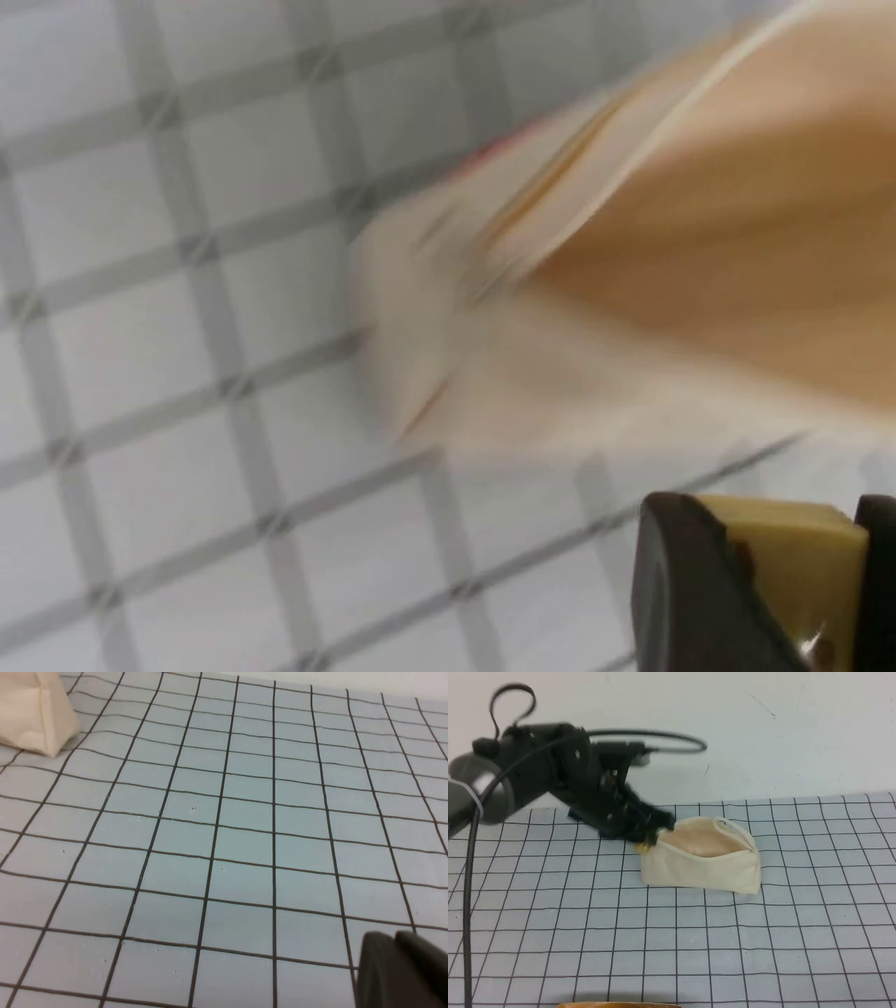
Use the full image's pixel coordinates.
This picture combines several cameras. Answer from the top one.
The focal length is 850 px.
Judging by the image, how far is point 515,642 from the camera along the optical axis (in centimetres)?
27.4

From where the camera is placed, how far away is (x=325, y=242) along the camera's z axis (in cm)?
26.2

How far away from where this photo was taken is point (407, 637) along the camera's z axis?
26.5 centimetres

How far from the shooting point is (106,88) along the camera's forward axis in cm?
24.8

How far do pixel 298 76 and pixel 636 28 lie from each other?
115 mm

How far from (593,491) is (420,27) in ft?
0.523

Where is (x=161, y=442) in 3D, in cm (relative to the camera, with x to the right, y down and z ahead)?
(-8.3, 2.6, 25.1)

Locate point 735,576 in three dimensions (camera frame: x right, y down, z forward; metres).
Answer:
(0.030, 0.023, 0.089)

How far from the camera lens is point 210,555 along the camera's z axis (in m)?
0.253

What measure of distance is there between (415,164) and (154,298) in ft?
0.292

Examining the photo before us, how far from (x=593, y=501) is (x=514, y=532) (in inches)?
1.15

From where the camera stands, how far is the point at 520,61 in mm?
279

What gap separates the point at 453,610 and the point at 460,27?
0.186 metres

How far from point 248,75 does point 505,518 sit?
0.522 feet

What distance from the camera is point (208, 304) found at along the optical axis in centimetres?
25.4

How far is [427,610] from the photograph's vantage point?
0.876ft

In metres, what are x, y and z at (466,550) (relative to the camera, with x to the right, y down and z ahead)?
(0.008, 0.063, 0.271)

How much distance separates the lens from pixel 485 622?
0.272 m
